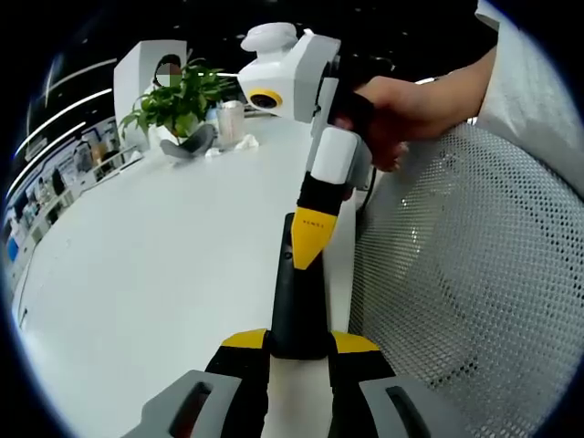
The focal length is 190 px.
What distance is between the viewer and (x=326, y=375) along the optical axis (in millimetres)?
100

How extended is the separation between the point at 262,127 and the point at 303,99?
804 mm

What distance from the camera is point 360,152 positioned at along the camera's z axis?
0.327 feet

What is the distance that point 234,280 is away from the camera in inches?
6.34

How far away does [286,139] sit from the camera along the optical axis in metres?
0.563

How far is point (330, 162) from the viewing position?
0.099 meters

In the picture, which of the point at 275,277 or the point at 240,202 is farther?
the point at 240,202

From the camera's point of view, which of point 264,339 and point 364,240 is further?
point 364,240

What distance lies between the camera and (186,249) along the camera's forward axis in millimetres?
189

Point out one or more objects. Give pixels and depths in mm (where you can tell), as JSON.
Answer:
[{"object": "white mesh chair", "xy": [474, 274]}, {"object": "potted plant", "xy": [177, 99], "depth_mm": 370}, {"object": "white bench", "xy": [155, 274], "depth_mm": 160}, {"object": "remote control", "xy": [297, 306], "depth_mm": 126}]

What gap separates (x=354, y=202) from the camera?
258 millimetres

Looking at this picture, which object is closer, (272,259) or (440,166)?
(440,166)

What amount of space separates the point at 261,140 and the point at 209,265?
523 millimetres

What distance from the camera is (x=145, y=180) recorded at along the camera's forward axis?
1.237ft

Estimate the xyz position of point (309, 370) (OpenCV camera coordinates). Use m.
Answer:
(0.005, 0.090, 0.104)

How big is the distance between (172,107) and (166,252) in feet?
1.609

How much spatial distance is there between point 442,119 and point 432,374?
0.575ft

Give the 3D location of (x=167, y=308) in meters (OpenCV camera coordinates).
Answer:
(-0.119, 0.067, 0.131)
